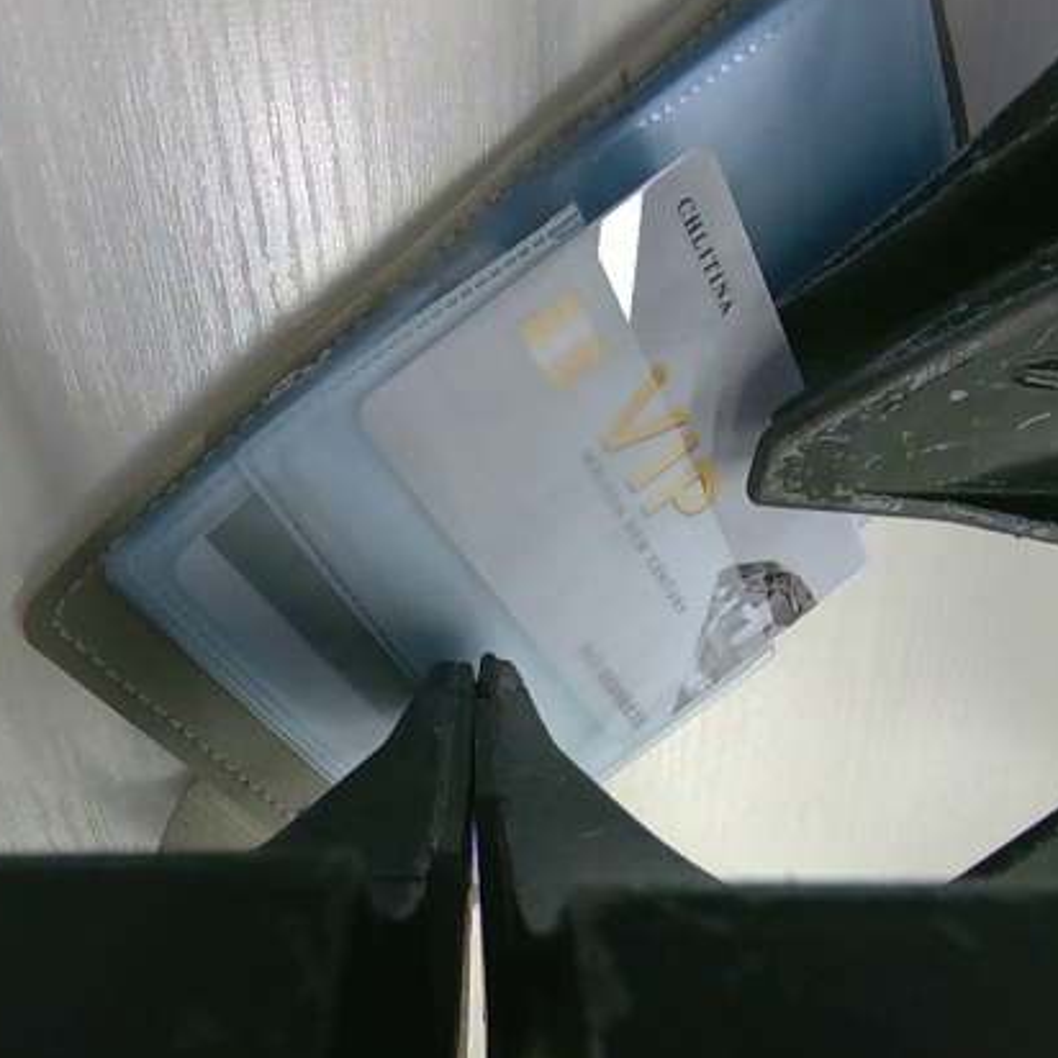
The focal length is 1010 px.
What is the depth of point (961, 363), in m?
0.127
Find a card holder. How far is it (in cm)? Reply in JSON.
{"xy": [817, 34], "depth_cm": 13.1}
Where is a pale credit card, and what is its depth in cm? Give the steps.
Position in the image: (571, 432)
Endpoints: (487, 582), (787, 357)
Span in pixels = sqrt((787 - 487)^2 + (582 - 357)^2) = 375 px
True span ≈ 5.6 cm
Depth = focal length * true span / span in pixels = 1010 * 5.6 / 375 = 15.1 cm
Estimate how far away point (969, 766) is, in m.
0.283
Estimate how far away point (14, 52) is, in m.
0.096
